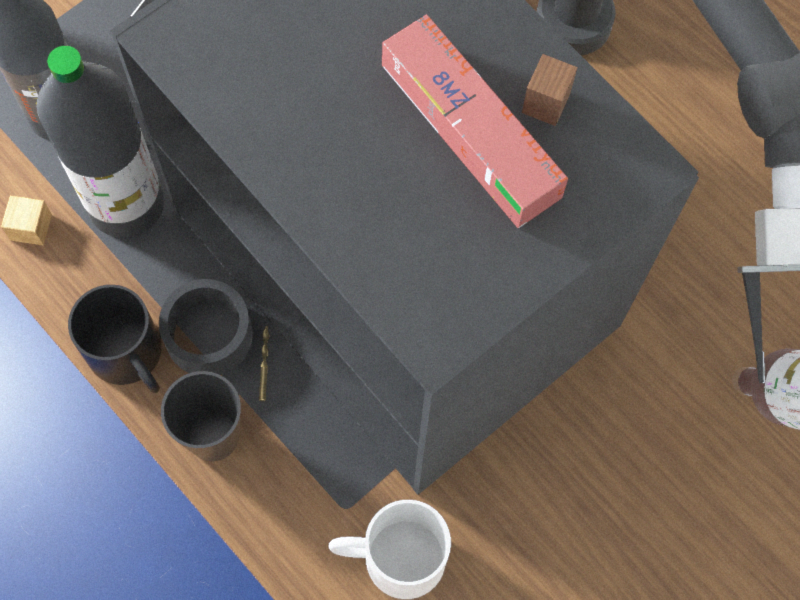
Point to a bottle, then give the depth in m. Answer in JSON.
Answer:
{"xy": [100, 144], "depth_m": 1.269}

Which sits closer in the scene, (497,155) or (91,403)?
(497,155)

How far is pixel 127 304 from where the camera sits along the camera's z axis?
1406mm

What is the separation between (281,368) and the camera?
142.3cm

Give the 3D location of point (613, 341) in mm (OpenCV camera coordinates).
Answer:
(235, 46, 1440)

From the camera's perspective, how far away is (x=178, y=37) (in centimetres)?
113.2

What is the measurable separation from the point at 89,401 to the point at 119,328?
970mm

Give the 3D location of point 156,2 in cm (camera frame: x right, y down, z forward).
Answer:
(-21.3, -26.0, 114.3)

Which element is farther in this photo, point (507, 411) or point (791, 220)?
point (507, 411)

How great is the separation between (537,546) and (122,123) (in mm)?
601

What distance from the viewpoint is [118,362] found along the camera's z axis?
1344 mm

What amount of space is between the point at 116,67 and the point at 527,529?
28.37 inches

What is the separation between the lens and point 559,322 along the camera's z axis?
1165 mm

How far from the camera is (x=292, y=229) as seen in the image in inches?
42.15

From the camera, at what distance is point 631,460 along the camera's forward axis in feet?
4.574

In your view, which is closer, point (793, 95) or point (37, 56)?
point (793, 95)

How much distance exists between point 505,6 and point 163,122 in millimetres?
371

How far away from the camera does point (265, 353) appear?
1.423 meters

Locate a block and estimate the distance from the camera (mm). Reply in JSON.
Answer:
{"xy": [549, 89], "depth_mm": 1071}
